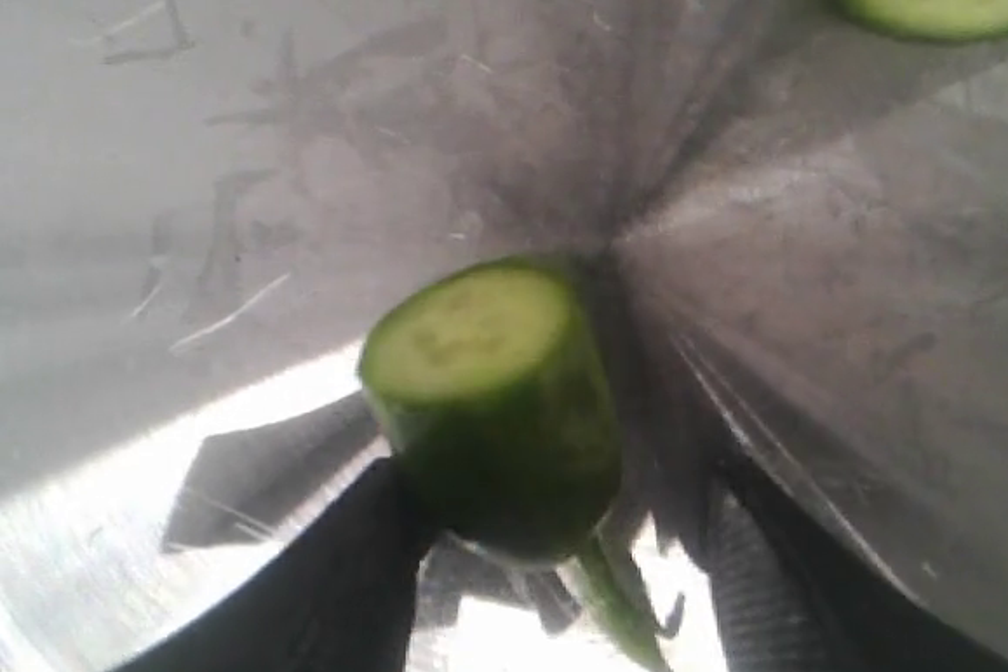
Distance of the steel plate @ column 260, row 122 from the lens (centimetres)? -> 12.1 centimetres
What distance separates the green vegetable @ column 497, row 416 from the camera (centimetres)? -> 9.5 centimetres
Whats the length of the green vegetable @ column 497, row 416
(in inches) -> 1.5 inches
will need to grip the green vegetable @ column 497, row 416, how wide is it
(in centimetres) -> 2.6 centimetres
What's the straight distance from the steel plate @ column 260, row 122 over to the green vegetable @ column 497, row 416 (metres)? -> 0.057 metres
